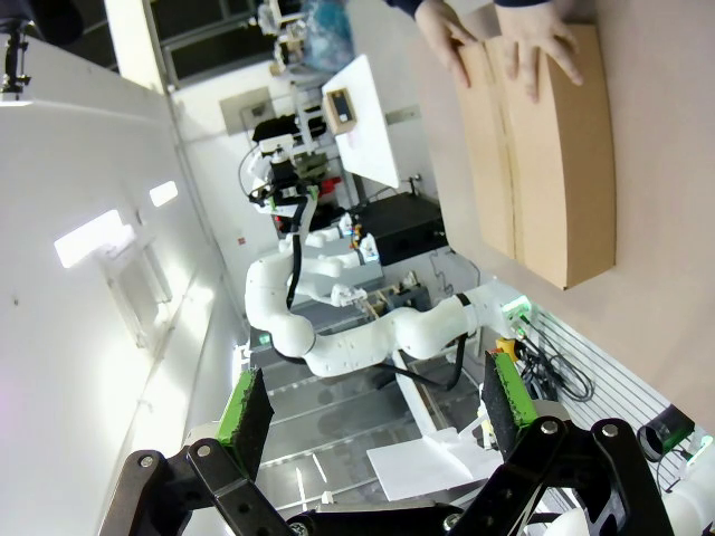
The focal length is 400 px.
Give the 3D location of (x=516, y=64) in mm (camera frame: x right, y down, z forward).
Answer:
(199, -266, 437)

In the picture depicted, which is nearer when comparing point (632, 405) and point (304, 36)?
point (632, 405)

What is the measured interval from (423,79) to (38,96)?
270.9cm

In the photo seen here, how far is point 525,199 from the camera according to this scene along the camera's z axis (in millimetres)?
557

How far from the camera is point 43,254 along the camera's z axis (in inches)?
74.69

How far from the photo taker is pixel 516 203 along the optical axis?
1.915 feet

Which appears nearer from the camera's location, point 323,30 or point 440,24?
point 440,24

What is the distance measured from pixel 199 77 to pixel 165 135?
139.4 centimetres

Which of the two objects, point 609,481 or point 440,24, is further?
point 440,24

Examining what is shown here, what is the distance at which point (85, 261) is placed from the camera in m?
2.414

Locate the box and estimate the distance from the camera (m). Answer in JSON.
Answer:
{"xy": [549, 158], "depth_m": 0.467}

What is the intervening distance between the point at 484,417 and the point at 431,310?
523 millimetres

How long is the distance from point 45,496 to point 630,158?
90.89 inches

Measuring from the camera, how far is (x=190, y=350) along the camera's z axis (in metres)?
3.967

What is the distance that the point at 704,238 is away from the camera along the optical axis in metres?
0.348

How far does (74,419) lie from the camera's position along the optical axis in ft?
5.805

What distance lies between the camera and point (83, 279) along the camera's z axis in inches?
91.50

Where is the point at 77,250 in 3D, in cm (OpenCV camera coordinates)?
(-189.3, -17.5, 230.1)
